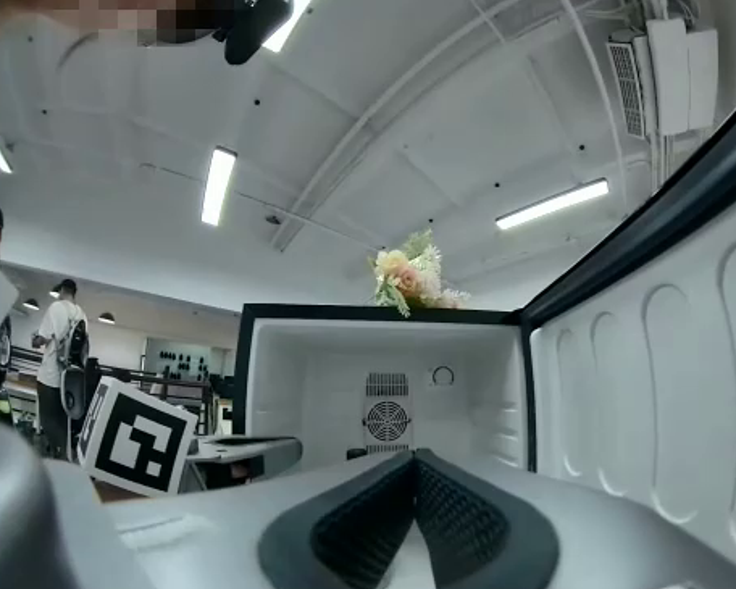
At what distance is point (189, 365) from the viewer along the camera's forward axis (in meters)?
4.959

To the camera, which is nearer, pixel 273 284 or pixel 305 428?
pixel 305 428

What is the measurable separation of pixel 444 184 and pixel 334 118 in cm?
148.1

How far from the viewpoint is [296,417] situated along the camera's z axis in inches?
16.61

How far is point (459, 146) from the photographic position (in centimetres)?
235.5

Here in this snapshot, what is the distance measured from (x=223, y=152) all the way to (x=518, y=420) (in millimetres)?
2526

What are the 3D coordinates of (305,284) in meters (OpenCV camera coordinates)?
(-1.133, -0.185, 4.509)

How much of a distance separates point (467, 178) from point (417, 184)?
0.627 meters

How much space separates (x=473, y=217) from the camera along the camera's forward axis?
330.3 centimetres

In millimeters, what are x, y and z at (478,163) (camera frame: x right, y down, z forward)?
(1207, -1554, 2503)

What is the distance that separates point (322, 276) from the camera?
15.529ft

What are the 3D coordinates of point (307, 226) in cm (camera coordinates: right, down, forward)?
(-96.8, -107.7, 390.9)

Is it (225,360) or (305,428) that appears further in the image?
(225,360)

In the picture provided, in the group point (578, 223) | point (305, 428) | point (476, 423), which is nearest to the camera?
point (476, 423)

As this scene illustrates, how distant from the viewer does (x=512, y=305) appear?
3.578 metres

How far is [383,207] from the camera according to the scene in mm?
3420

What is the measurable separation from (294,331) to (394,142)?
268.3 cm

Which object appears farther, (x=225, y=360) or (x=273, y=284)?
(x=225, y=360)

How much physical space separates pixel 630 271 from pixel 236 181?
3882 mm

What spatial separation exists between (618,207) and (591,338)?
4007 mm

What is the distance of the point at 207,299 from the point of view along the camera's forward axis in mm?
3540

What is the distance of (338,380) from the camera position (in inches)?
19.32

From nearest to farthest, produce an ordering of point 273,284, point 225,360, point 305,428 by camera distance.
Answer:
1. point 305,428
2. point 273,284
3. point 225,360
